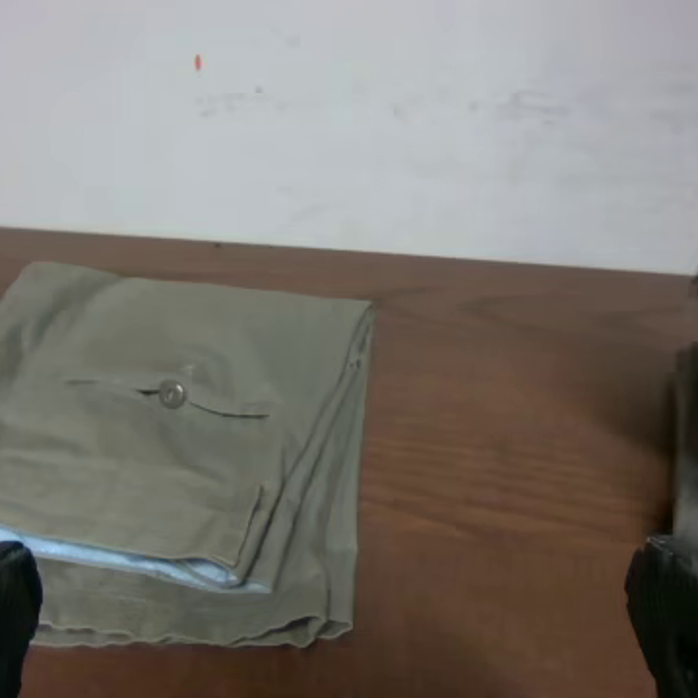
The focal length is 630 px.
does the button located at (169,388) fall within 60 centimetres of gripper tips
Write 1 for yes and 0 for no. 1
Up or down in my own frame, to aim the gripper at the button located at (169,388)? For pointing at the button located at (169,388), the required vertical shift in the gripper frame is down.
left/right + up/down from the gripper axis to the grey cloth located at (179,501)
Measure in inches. Move 2.9 inches to the left and 4.9 inches down.
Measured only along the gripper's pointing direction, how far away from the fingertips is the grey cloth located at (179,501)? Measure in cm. 16.5 centimetres in the pointing direction.
